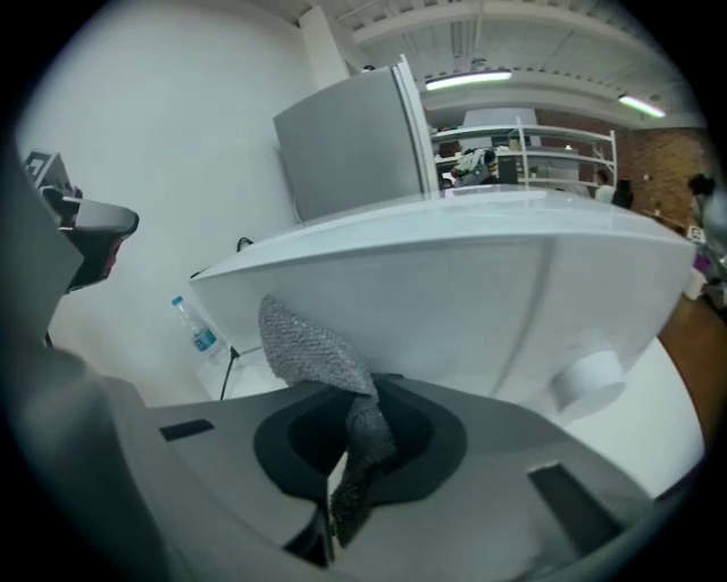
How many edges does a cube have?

Twelve edges

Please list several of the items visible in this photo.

Plastic bottle, textured fabric, shelving, ceiling lights

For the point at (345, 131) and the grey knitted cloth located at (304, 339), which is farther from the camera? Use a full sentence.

Of the point at (345, 131) and the grey knitted cloth located at (304, 339), the more distant from the viewpoint is the point at (345, 131).

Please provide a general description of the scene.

The photo shows an indoor space seen through a wide, circular lens, with a gripper in the foreground near a large, glossy white object. Behind it are a tall grey cabinet-like object and white shelves holding assorted items. The room has pale surfaces, a brick wall in the distance and bright lights overhead.

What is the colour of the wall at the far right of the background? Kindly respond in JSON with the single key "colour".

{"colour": "brown"}

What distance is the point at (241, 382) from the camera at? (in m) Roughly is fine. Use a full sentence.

The estimated depth of the point at (241, 382) from the camera is 0.33 m.

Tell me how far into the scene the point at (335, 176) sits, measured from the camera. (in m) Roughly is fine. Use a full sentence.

Measured from the camera, the point at (335, 176) is 0.58 m away.

